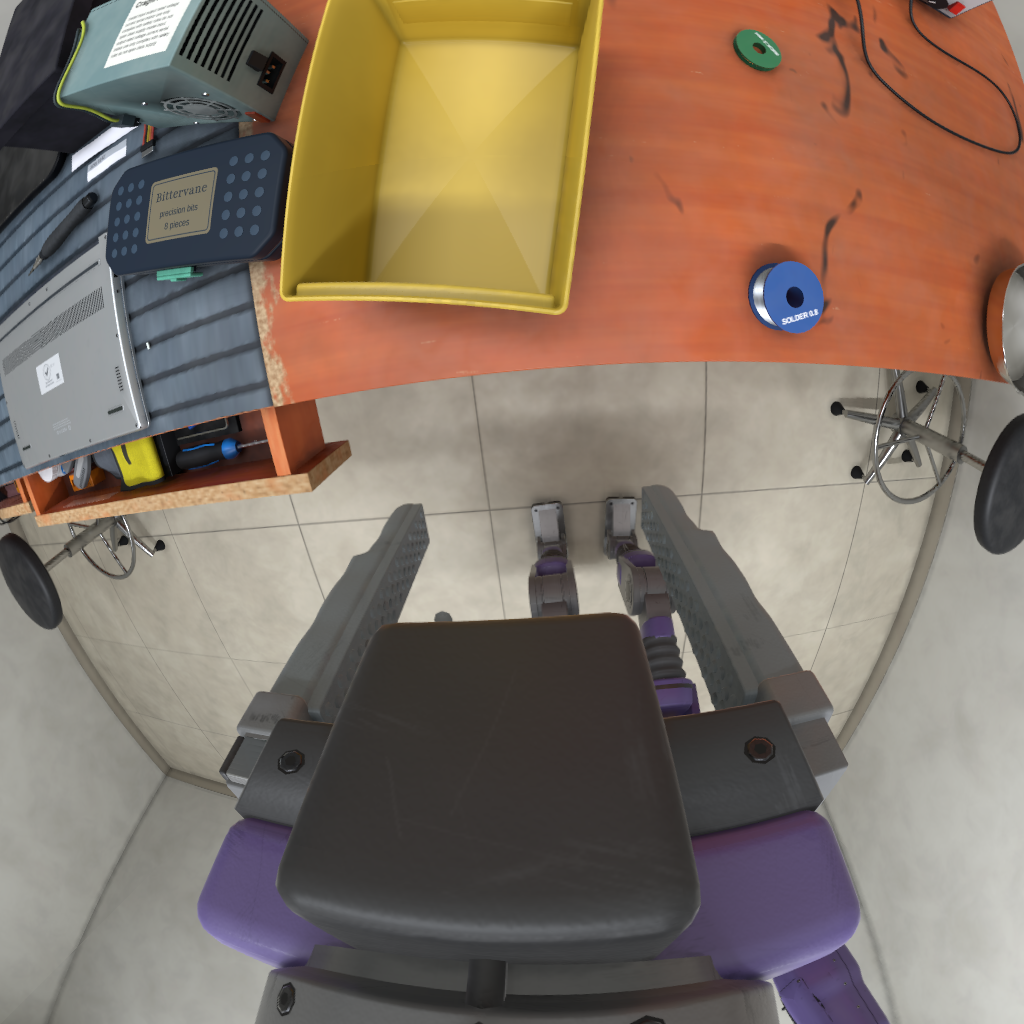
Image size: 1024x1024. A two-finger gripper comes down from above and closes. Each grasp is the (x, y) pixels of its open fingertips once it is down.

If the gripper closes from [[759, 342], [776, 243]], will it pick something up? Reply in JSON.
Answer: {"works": true}

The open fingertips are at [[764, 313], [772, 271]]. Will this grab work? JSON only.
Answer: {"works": false, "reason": "too_narrow"}

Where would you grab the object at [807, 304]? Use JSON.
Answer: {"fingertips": [[776, 250], [783, 342]]}

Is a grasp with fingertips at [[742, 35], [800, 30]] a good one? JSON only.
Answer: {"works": false, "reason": "finger_hits_object"}

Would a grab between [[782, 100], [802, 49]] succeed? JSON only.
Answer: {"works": false, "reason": "misses"}

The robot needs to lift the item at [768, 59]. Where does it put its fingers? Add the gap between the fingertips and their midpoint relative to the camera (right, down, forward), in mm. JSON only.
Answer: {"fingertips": [[725, 28], [786, 77]], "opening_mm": 65, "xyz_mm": [201, -377, 194]}

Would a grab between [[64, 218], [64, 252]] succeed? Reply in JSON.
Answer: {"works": true}

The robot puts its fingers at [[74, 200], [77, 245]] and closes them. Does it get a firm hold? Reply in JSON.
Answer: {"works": true}

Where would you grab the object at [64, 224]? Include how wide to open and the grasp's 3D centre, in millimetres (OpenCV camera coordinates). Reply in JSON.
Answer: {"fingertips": [[63, 214], [66, 257]], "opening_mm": 57, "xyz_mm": [-499, -308, 258]}

